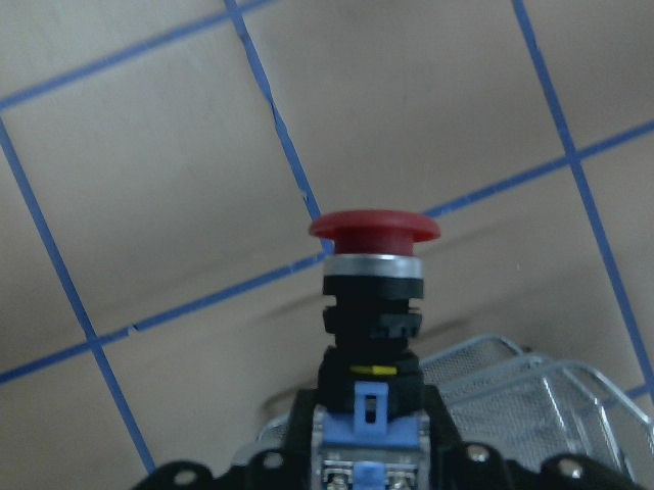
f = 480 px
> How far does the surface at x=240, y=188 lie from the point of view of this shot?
About 43.7 cm from the camera.
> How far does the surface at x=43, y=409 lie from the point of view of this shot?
About 45.6 cm from the camera.
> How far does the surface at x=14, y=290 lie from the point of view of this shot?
About 44.7 cm from the camera.
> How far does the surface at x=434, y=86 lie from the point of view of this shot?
About 42.8 cm from the camera.
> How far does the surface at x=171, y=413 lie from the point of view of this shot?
About 45.5 cm from the camera.
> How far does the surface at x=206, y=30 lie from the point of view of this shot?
About 42.7 cm from the camera.
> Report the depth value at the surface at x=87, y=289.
Maybe 44.6 cm.
